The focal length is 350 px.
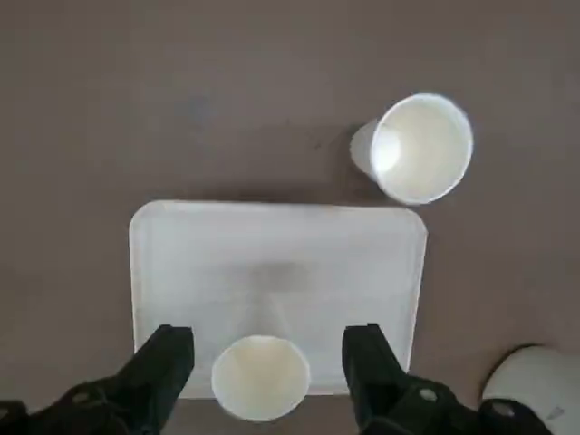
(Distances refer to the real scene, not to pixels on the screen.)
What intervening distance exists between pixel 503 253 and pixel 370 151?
24.7 cm

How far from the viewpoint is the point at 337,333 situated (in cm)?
39.0

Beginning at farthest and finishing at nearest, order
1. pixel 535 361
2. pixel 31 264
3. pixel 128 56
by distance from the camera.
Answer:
pixel 535 361 → pixel 31 264 → pixel 128 56

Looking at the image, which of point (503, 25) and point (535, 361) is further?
point (535, 361)

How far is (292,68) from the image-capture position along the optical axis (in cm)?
33.6

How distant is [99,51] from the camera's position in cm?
31.5

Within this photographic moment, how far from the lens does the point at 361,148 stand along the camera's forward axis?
309mm

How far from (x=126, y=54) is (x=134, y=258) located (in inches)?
7.60

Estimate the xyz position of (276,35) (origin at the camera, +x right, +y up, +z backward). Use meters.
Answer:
(-0.015, 0.175, -0.328)

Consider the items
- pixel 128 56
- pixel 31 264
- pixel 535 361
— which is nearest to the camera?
pixel 128 56

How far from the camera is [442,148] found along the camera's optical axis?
285mm

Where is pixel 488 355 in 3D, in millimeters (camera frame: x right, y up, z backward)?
(239, -164, -423)

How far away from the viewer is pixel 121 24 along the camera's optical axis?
31.2 cm

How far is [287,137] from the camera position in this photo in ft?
1.141

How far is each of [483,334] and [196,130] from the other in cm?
39.9

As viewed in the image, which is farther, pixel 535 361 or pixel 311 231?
pixel 535 361

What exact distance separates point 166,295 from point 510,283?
388 millimetres

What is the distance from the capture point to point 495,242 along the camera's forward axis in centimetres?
39.5

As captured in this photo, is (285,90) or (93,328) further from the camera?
(93,328)

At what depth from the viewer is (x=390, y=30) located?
33.8cm

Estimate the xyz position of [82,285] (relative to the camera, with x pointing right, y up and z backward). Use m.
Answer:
(-0.214, -0.066, -0.354)

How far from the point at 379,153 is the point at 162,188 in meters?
0.219

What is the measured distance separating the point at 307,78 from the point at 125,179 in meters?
0.202
